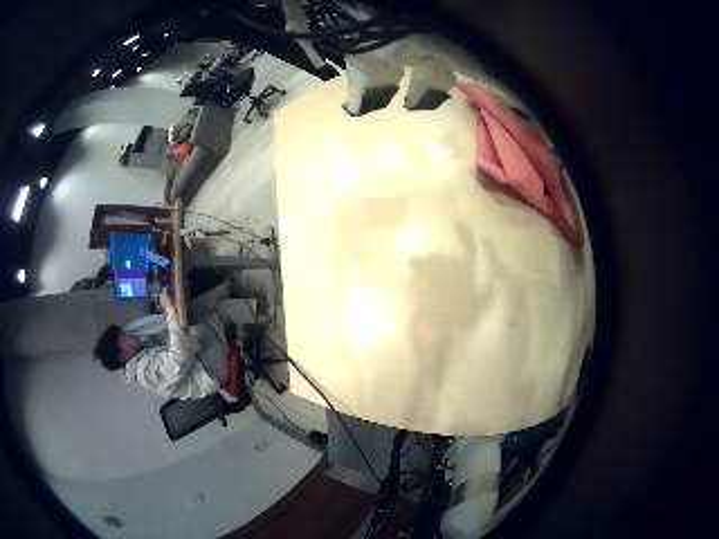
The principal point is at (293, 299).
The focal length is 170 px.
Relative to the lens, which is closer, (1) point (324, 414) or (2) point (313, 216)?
(2) point (313, 216)

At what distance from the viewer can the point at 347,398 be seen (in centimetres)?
27.9

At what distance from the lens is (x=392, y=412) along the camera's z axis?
22.3cm

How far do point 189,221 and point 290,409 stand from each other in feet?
12.86

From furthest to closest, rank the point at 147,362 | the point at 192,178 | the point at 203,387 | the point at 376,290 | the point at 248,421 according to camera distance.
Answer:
1. the point at 192,178
2. the point at 248,421
3. the point at 203,387
4. the point at 147,362
5. the point at 376,290

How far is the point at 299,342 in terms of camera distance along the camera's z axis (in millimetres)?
342

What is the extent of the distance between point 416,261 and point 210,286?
72.55 inches

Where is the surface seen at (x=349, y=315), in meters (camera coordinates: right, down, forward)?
(0.091, 0.027, 0.267)

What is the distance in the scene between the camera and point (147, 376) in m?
0.67

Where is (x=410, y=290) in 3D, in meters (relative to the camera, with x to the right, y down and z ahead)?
(0.159, -0.011, 0.203)

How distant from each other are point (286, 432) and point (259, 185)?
8.507 feet

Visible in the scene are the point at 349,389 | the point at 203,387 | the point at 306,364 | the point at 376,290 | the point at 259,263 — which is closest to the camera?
the point at 376,290

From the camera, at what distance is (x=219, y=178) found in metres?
2.12

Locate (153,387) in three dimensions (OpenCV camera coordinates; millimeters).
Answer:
(-795, 505, 702)

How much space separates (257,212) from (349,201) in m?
1.56

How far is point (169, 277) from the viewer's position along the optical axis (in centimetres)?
92.3

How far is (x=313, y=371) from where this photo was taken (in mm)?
326

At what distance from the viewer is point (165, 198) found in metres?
2.85

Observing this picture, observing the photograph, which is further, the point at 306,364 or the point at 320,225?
the point at 306,364

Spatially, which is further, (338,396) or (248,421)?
(248,421)

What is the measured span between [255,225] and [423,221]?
165.8 cm

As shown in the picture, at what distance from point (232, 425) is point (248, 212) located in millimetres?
2382

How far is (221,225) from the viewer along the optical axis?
6.835ft
